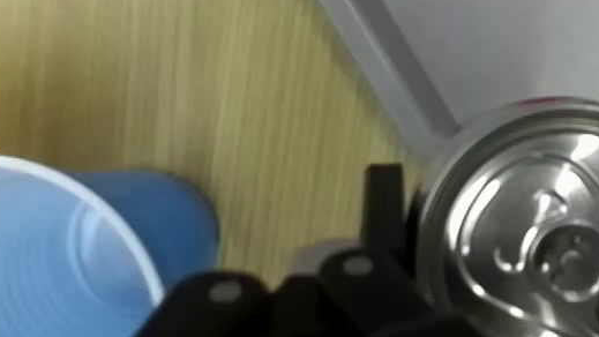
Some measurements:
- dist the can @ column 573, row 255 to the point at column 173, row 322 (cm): 7.5
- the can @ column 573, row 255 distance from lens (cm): 14.9
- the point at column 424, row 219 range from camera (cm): 15.3
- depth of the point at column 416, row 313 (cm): 11.3
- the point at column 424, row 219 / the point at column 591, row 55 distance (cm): 18.4
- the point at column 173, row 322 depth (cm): 11.4
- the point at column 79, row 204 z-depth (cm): 33.2
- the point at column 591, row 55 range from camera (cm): 30.7
